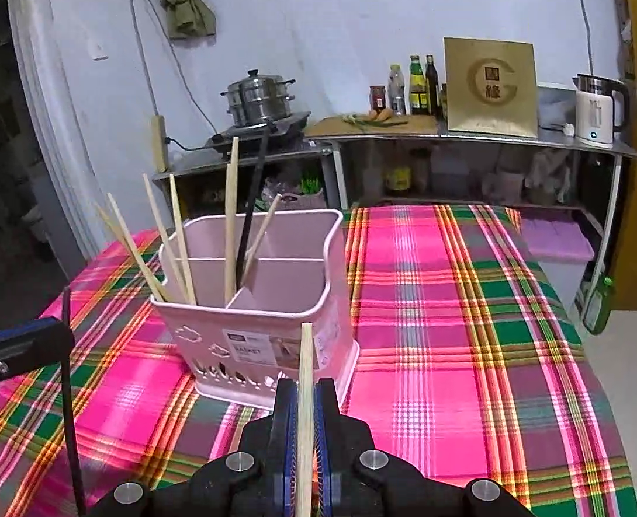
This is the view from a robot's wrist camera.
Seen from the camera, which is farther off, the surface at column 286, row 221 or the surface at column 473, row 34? The surface at column 473, row 34, I'd say.
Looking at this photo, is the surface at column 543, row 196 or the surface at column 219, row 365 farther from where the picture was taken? The surface at column 543, row 196 is the farther one.
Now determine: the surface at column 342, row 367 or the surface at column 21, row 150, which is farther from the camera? The surface at column 21, row 150 is the more distant one.
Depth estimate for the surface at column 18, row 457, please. Roughly 244 mm from the viewpoint.
